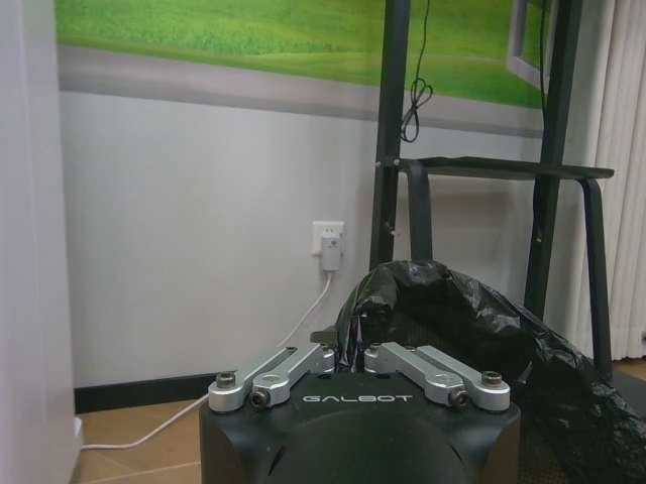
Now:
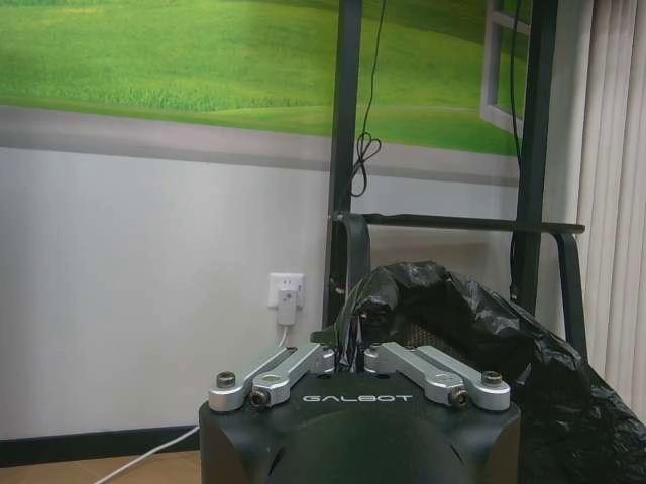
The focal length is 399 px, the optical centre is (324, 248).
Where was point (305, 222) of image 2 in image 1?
[346, 170]
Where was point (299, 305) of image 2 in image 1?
[342, 252]
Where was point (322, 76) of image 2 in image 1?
[362, 21]
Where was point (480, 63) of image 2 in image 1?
[509, 13]
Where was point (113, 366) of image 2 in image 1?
[164, 316]
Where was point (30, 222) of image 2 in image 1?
[76, 170]
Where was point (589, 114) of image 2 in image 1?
[611, 66]
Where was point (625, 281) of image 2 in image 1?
[631, 225]
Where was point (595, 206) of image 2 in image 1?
[610, 155]
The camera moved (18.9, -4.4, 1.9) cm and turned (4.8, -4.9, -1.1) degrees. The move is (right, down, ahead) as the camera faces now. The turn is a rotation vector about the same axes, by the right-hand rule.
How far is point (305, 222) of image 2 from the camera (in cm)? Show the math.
In image 1: (346, 170)
Lens distortion: small
With the camera's turn undone = (346, 170) rotated by (-4.8, 4.9, 1.1) degrees = (381, 204)
Parallax in x = 381 − 305 = 76 px
Pixels from centre = 381 − 324 = 57 px
Depth = (focal length × move right − pixels from centre × move ahead) / parallax = (399 × 18.9 − 57 × 1.9) / 76 = (7541.1 − 108.3) / 76 = 7432.8 / 76 = 97.8 cm
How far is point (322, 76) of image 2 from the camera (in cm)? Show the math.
In image 1: (362, 21)
Lens distortion: small
With the camera's turn undone = (362, 21) rotated by (-4.8, 4.9, 1.1) degrees = (398, 62)
Parallax in x = 398 − 322 = 76 px
Pixels from centre = 398 − 324 = 74 px
Depth = (focal length × move right − pixels from centre × move ahead) / parallax = (399 × 18.9 − 74 × 1.9) / 76 = (7541.1 − 140.6) / 76 = 7400.5 / 76 = 97.4 cm
